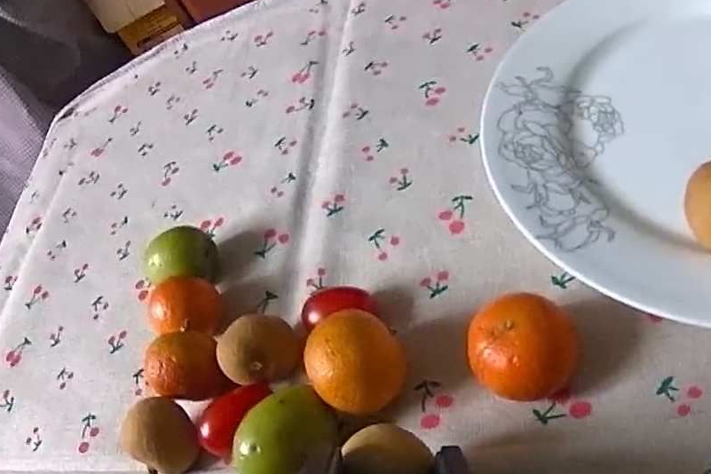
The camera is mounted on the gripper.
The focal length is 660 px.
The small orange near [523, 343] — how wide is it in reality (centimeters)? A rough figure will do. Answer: 3 centimeters
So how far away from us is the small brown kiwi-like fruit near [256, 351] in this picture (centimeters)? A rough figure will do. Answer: 23 centimeters
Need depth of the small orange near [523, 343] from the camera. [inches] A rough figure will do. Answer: 7 inches
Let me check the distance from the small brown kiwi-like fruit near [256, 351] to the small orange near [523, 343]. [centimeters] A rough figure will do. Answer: 9 centimeters
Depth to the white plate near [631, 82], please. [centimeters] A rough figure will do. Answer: 25 centimeters
